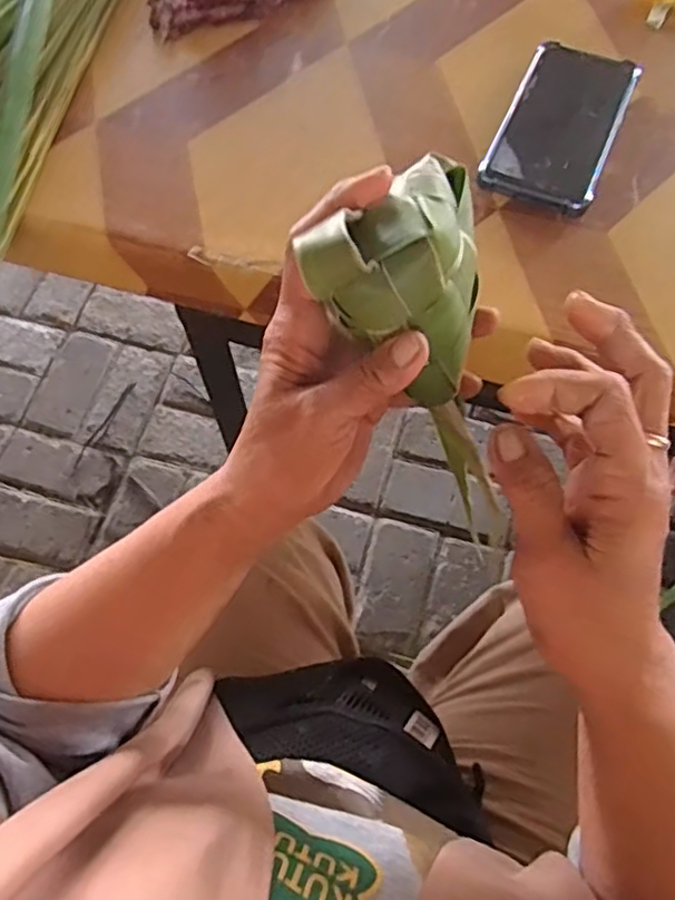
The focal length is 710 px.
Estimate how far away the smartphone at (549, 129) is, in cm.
52.2
